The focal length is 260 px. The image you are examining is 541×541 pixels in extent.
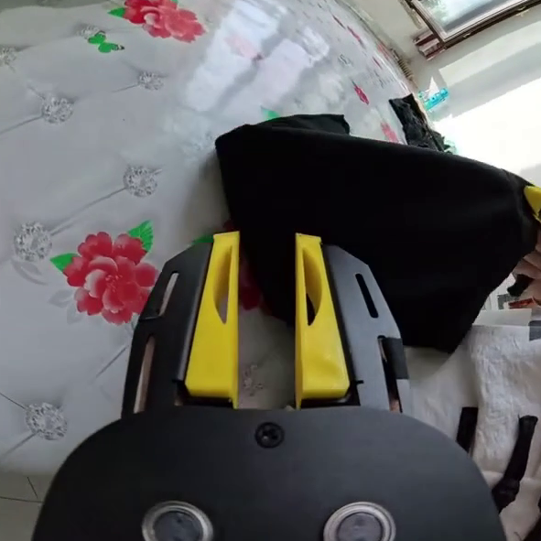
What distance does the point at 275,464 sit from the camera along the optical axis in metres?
0.05

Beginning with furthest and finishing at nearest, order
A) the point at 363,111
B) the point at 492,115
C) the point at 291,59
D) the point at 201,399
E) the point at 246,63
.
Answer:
the point at 492,115
the point at 363,111
the point at 291,59
the point at 246,63
the point at 201,399

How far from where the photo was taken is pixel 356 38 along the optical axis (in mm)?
976

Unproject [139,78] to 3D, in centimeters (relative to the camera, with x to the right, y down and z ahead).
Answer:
(-17.5, -24.4, 24.7)

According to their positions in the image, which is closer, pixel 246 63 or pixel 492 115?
pixel 246 63

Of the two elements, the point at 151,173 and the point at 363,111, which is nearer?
the point at 151,173

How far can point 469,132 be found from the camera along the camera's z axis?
58.87 inches

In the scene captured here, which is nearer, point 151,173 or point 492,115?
point 151,173

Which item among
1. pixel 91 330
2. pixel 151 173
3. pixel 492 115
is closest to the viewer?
pixel 91 330

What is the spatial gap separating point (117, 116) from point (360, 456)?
13.42 inches

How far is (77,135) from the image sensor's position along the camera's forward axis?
19.9cm

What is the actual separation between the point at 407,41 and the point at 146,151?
2.67m

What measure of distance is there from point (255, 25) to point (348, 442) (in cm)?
72.4

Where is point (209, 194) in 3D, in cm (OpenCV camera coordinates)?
(-7.4, -8.9, 29.0)

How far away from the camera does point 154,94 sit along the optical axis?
0.26 m

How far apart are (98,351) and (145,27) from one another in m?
0.46

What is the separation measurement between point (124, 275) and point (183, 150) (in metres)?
0.16

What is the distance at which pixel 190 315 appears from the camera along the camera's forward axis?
8.2 cm

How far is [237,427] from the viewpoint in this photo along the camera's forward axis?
5.2 centimetres

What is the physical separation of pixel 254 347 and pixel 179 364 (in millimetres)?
222

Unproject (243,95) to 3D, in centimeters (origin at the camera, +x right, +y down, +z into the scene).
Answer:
(-4.5, -28.4, 35.5)

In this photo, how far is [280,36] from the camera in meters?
0.48

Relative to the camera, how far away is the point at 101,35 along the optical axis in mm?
211
